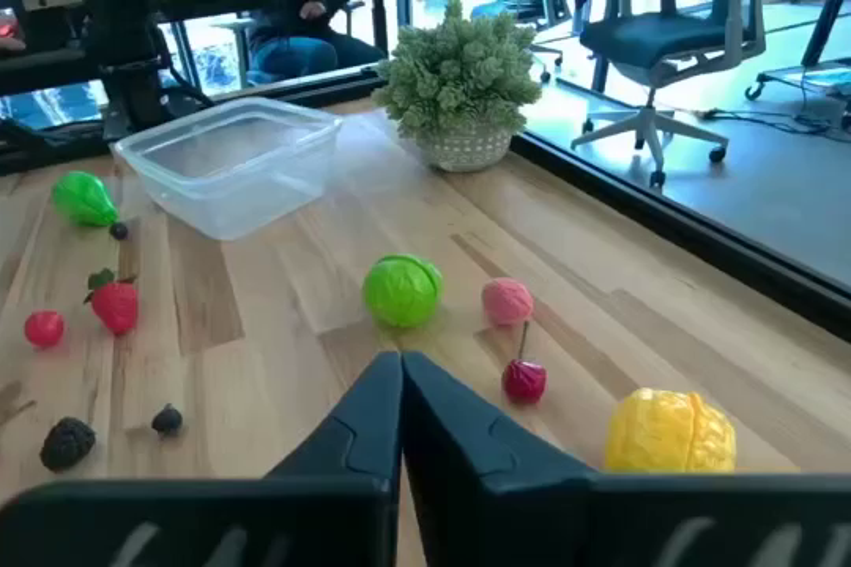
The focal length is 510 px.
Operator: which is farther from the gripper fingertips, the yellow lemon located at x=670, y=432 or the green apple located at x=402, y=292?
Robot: The green apple
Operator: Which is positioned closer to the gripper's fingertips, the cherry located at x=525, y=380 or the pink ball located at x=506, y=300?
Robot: The cherry
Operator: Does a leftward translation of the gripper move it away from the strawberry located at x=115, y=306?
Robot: No
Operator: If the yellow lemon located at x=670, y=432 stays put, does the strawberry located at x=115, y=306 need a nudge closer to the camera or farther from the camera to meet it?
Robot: Closer
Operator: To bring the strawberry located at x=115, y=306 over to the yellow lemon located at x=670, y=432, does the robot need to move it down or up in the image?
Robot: Down
